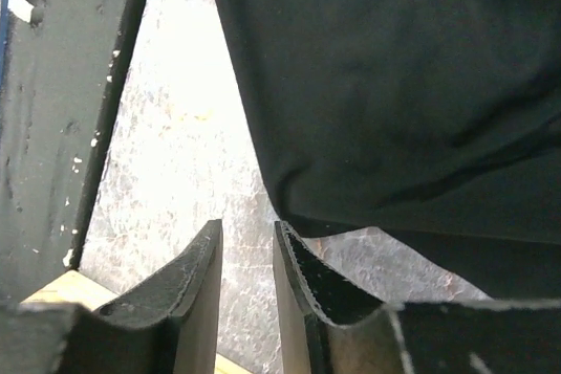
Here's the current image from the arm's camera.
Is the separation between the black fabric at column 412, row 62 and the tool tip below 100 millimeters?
yes
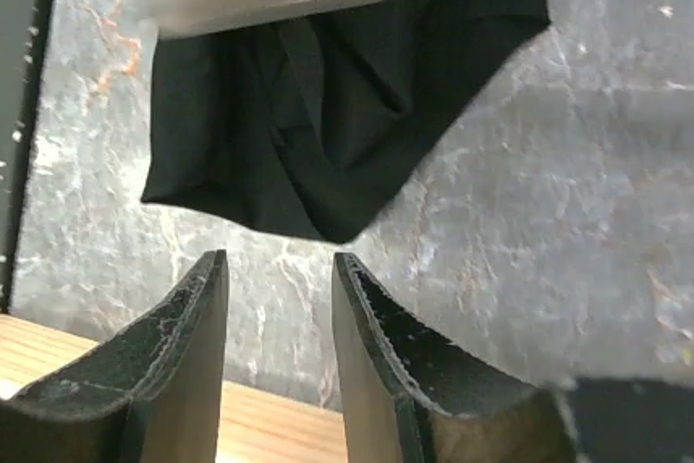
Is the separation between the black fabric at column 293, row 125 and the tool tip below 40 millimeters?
no
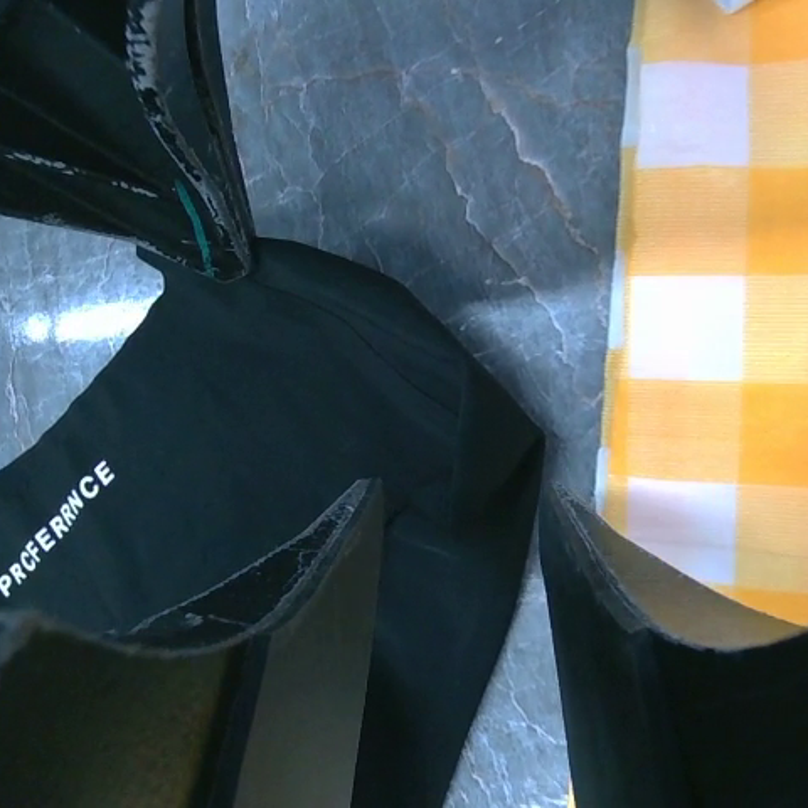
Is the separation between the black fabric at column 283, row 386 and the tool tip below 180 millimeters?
yes
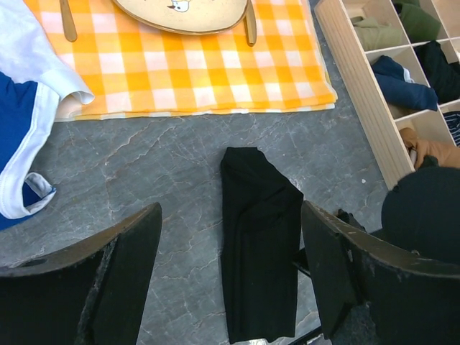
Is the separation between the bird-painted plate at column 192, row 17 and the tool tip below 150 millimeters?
no
